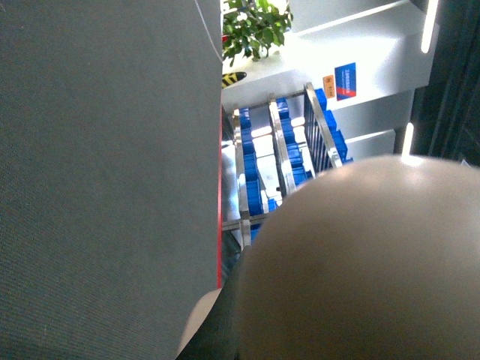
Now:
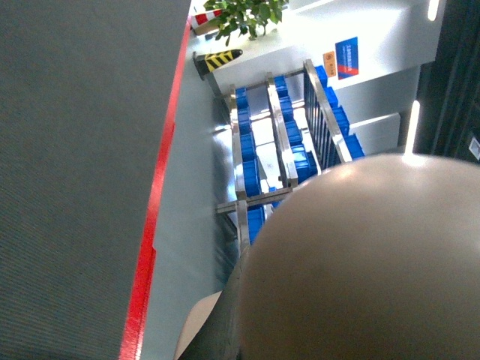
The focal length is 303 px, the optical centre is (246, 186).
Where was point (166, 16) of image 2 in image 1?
[210, 119]
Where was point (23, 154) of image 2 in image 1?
[178, 297]
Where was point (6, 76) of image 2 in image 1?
[167, 253]
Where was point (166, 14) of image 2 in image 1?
[210, 117]
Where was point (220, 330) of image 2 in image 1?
on the gripper
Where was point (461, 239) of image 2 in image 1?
on the gripper
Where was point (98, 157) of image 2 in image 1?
[198, 277]
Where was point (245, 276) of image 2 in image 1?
on the gripper
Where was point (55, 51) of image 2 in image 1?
[177, 215]
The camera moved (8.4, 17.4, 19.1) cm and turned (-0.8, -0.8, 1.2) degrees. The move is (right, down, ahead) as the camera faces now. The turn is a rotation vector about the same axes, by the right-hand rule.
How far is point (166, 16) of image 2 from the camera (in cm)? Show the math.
Same point in image 1: (210, 119)
Lens distortion: small
Corrected for the turn = (210, 119) rotated by (0.8, 0.8, -1.2) degrees = (213, 115)
Disparity in y = 115 - 16 = 99 px
Pixels from centre = 115 - 186 = -71 px
Depth = (focal length * move down - pixels from centre * move ahead) / disparity = (303 * 17.4 - (-71) * 19.1) / 99 = (5272.2 - (-1356.1)) / 99 = 6628.3 / 99 = 67.0 cm
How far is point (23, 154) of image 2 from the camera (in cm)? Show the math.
Same point in image 1: (178, 297)
Lens distortion: small
Corrected for the turn = (178, 297) rotated by (0.8, 0.8, -1.2) degrees = (185, 293)
Disparity in x = 185 - 23 = 162 px
Pixels from centre = 185 - 246 = -61 px
Depth = (focal length * move right - pixels from centre * move ahead) / disparity = (303 * 8.4 - (-61) * 19.1) / 162 = (2545.2 - (-1165.1)) / 162 = 3710.3 / 162 = 22.9 cm
